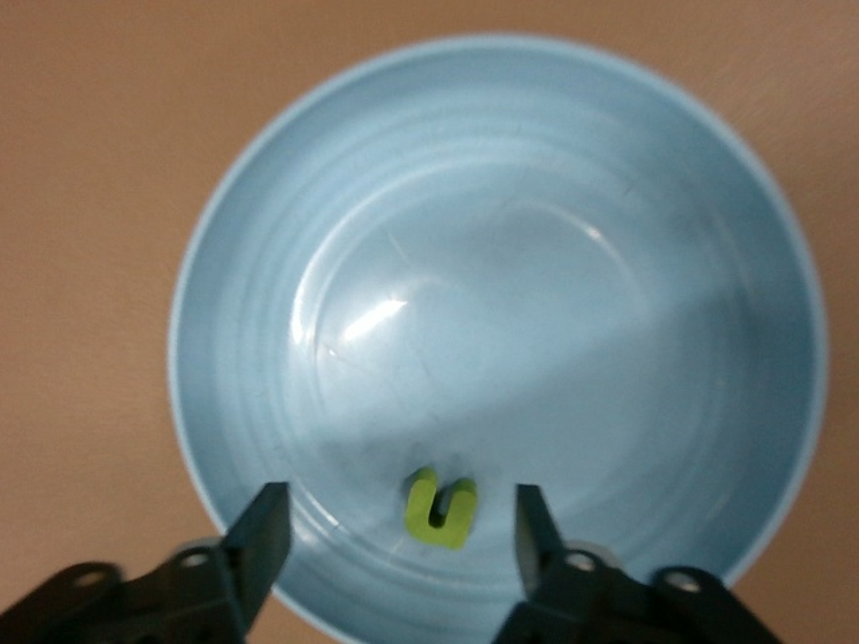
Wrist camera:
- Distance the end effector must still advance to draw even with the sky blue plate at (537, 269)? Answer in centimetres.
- 1.9 centimetres or so.
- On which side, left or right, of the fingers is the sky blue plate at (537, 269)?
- right
